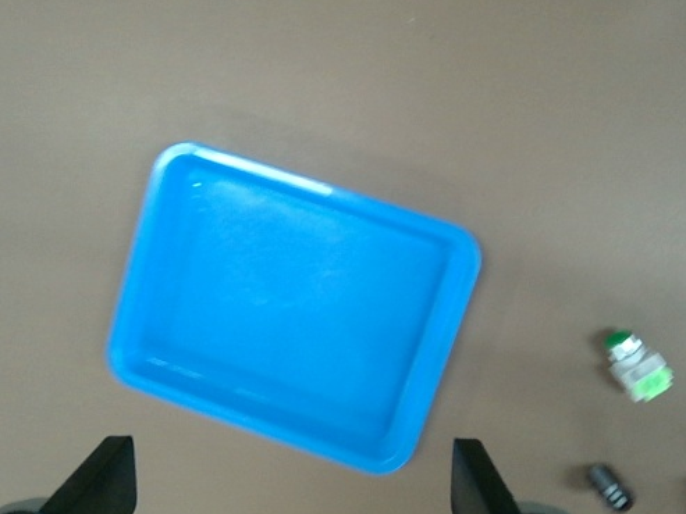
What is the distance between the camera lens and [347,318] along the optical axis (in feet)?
1.827

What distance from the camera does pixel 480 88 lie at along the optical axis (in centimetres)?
52.6

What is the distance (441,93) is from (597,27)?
6.09 inches

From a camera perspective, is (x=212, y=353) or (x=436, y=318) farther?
(x=212, y=353)

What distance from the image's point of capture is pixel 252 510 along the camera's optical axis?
1.922 feet

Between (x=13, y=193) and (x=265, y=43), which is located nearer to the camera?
(x=265, y=43)

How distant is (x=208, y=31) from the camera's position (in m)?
0.543

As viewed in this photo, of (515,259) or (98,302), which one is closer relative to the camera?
(515,259)

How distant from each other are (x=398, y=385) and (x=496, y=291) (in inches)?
5.45

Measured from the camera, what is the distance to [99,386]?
1.928 ft

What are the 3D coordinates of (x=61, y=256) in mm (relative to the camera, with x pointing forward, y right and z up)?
(577, -307, 1)

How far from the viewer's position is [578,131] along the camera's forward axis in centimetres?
52.3

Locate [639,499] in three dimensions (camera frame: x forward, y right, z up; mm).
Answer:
(550, 302, -248)

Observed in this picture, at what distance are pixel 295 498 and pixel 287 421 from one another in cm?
9.4

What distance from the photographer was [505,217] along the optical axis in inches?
21.08

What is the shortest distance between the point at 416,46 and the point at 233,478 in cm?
49.2

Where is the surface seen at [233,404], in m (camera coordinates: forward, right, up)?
(0.558, -0.115, -0.155)

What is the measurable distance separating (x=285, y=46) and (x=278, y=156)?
0.108 meters

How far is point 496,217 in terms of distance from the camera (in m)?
0.536

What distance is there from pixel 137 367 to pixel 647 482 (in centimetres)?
54.0

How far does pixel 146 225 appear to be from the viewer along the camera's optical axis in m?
0.537
